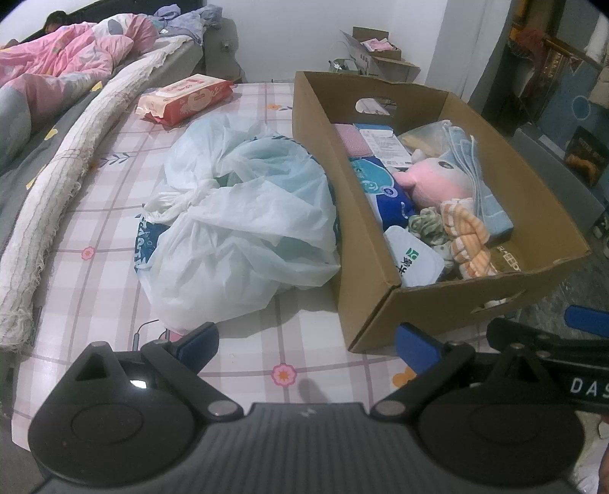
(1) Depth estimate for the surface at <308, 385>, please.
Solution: Approx. 22.4cm.
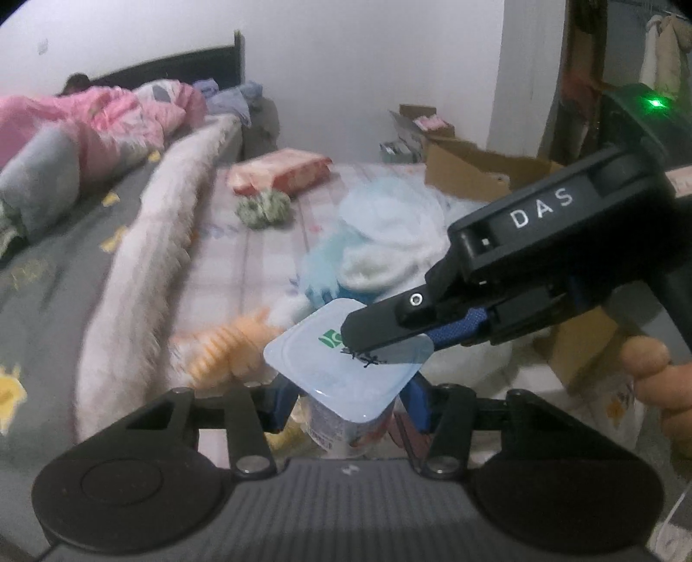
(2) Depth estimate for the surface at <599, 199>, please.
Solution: Approx. 6.7cm.
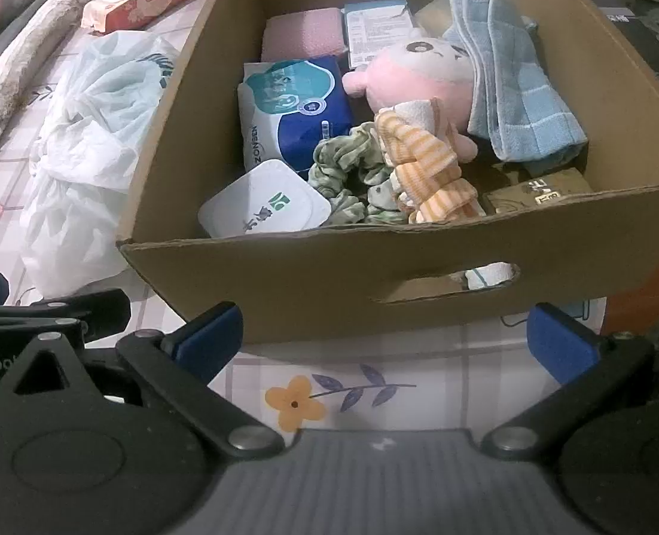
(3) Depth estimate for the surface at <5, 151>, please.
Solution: Approx. 43.9cm.
